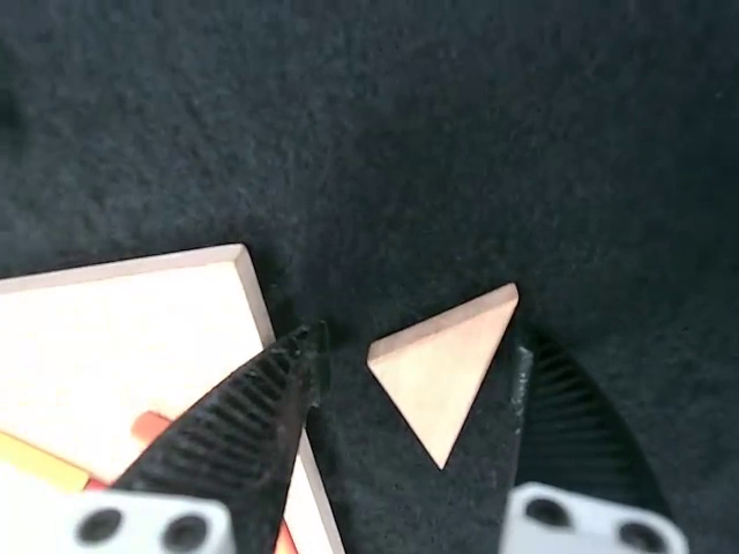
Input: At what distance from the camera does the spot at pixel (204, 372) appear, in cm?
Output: Approximately 12 cm.
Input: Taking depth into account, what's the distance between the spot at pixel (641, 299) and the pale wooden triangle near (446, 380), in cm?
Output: Approximately 4 cm.
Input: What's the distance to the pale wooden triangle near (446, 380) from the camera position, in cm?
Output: Approximately 12 cm.
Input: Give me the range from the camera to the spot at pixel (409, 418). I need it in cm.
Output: Approximately 12 cm.
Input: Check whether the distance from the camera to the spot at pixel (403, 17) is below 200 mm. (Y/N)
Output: Y.
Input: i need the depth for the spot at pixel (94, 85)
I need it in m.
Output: Approximately 0.09 m.
